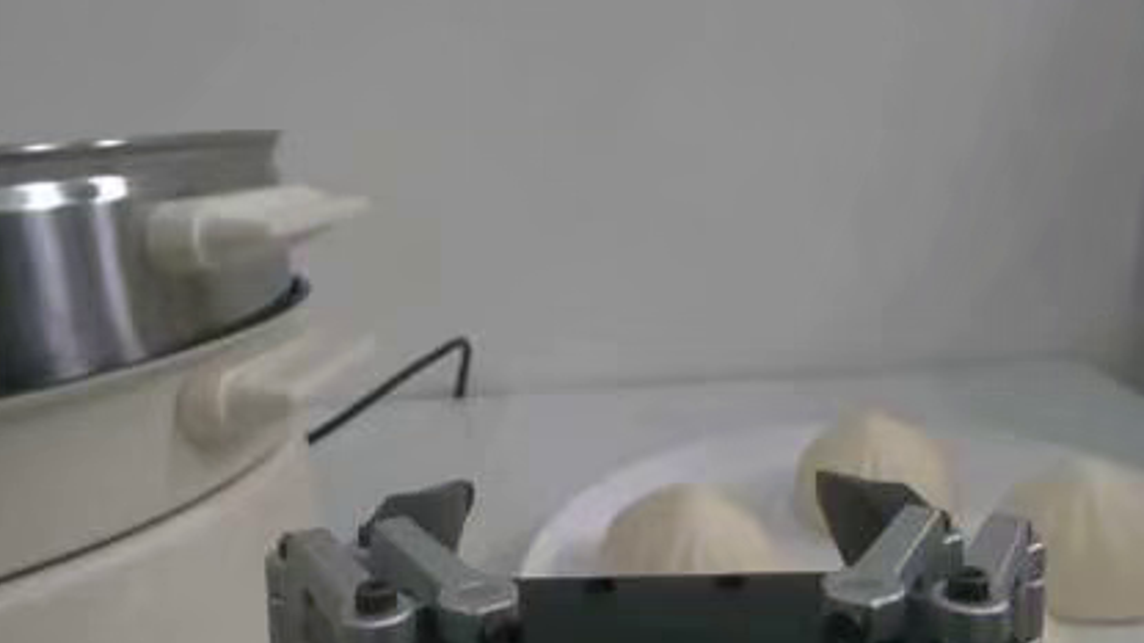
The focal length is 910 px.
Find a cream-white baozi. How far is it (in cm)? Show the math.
Location: (1109, 528)
Endpoints: (1070, 464), (1141, 620)
Size in pixels = √((1141 - 1070)² + (620 - 464)²) = 171 px
True size ≈ 6.7 cm
Depth = focal length × true size / size in pixels = 910 × 6.7 / 171 = 35.7 cm
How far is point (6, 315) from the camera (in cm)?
26.8
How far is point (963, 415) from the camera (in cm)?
62.0
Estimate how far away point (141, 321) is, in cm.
29.7
